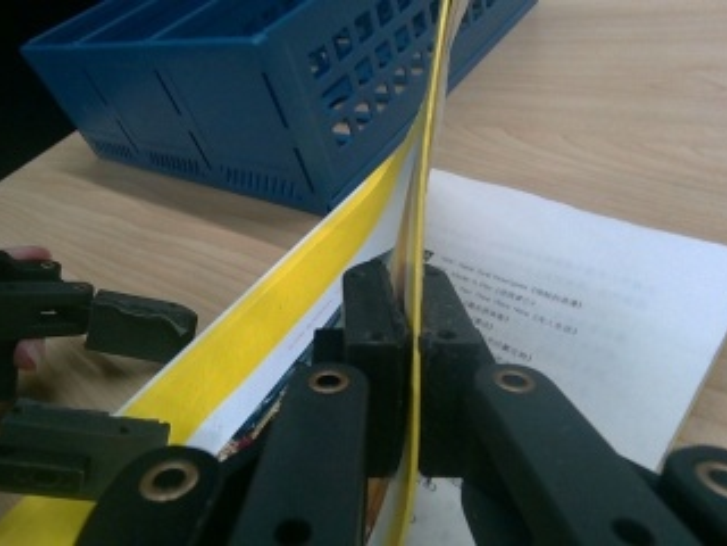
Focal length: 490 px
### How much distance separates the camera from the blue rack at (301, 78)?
8.1 inches

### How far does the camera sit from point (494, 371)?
3.0 inches

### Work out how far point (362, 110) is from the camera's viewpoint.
10.1 inches

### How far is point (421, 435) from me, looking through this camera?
3.2 inches

